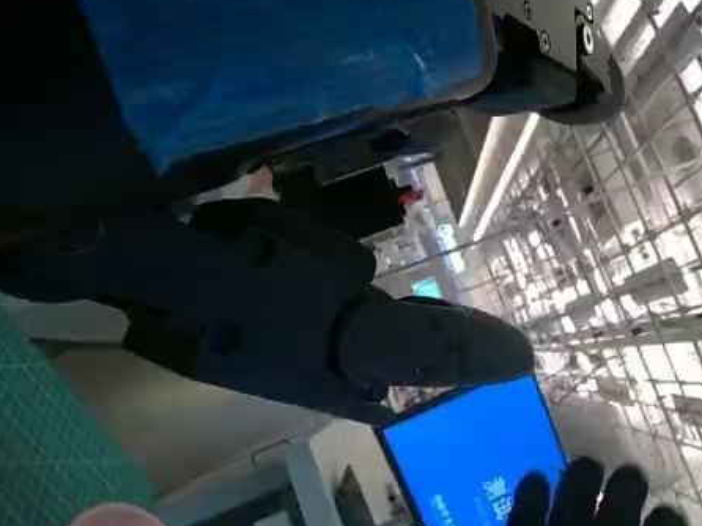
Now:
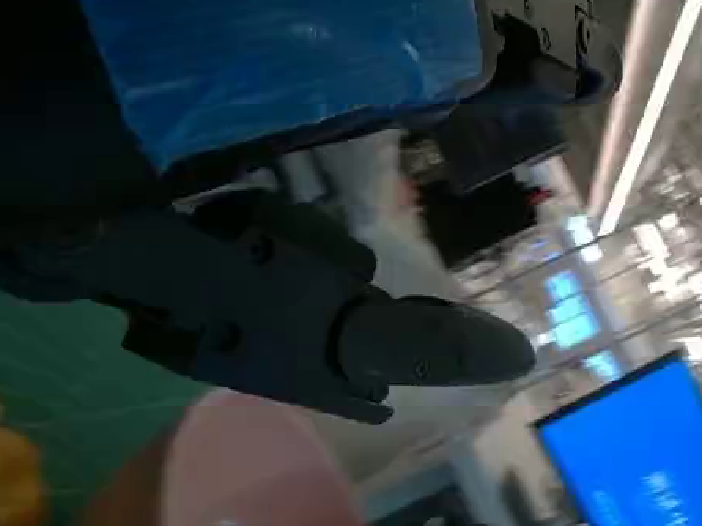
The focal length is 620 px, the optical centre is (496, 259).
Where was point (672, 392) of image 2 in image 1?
[519, 400]
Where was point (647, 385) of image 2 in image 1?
[496, 392]
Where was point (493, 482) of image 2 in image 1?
[329, 485]
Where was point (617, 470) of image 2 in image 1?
[459, 475]
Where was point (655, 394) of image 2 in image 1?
[502, 401]
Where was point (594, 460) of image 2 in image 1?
[436, 465]
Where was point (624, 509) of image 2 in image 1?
[462, 515]
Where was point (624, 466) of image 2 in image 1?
[465, 472]
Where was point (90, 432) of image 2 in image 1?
out of view
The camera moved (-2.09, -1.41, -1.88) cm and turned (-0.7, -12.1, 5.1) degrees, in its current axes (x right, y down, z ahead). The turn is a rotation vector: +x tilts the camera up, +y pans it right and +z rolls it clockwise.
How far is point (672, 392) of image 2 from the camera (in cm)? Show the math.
Same point in image 1: (519, 400)
Lens distortion: small
Without the rotation = (519, 400) rotated by (0.7, 12.1, -5.1) degrees = (665, 388)
Disparity in x = 665 − 672 = -7 px, too small to triangulate
Estimated depth ≈ 124.1 cm
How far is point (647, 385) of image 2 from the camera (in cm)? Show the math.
Same point in image 1: (496, 392)
Lens distortion: small
Without the rotation = (496, 392) rotated by (0.7, 12.1, -5.1) degrees = (640, 381)
Disparity in x = 640 − 647 = -7 px, too small to triangulate
Estimated depth ≈ 123.8 cm
